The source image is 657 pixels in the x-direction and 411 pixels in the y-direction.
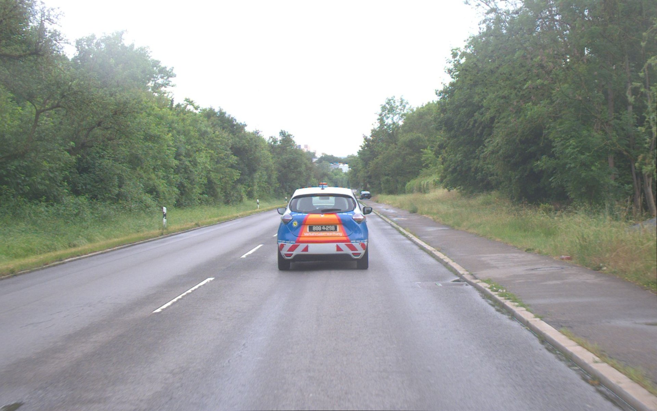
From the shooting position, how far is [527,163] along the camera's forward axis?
52.5 m

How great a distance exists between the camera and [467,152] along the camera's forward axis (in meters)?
66.5

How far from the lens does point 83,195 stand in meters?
52.2

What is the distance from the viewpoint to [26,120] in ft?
144

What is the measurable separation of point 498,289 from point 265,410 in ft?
29.1

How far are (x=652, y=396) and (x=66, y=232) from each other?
106 feet

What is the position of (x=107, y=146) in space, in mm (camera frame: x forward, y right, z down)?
(54831, -10219, -2537)

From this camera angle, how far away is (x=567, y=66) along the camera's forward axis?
136 feet

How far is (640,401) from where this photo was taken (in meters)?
7.93

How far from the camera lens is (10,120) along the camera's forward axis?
4373 centimetres

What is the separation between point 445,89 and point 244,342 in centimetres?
5741

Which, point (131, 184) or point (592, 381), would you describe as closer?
point (592, 381)

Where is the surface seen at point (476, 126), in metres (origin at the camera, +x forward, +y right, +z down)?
(64.99, 8.35, -4.13)

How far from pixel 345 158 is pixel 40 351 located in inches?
404

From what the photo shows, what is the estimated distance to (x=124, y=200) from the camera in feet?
188

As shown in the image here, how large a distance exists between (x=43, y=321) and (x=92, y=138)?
122ft

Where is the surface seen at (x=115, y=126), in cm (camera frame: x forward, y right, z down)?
(4831, -869, -304)

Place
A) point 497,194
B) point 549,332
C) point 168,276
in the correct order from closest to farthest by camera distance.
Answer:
point 549,332, point 168,276, point 497,194

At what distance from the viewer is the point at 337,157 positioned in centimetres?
2076

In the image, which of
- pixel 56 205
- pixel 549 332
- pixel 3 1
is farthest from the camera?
pixel 56 205

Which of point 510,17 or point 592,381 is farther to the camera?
point 510,17

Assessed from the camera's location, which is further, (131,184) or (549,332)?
(131,184)

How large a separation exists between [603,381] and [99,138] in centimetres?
4244
